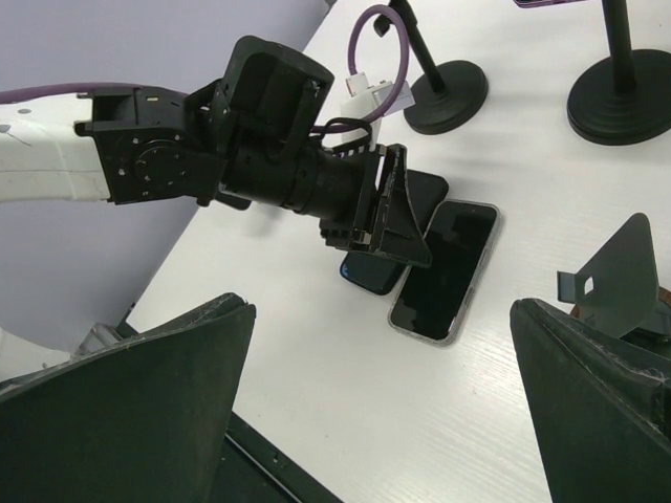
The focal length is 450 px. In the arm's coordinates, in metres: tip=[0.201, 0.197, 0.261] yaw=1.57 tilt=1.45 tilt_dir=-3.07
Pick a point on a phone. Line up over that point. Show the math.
Phone: pixel (426, 313)
Spot straight below the gripper: (552, 432)
Offset right in the picture ≈ -0.097 m
Offset up in the picture ≈ 0.115 m
Picture right, in the arm's axes = (cos(yaw), sin(yaw)) = (cos(1.57), sin(1.57)) = (0.001, 1.000)
Picture up, in the arm's axes = (-sin(yaw), cos(yaw)) = (-1.000, 0.001)
Move = offset right × picture right + offset up × picture up = -0.097 × (0.001, 1.000) + 0.115 × (-1.000, 0.001) = (-0.115, -0.097) m
Target = tip + move = (0.201, 0.197) + (-0.115, -0.097) = (0.086, 0.100) m
Length of the move = √((-0.115)² + (-0.097)²) = 0.150 m
Lined up before the move (within 0.02 m)? 0.150 ≥ 0.02, so no
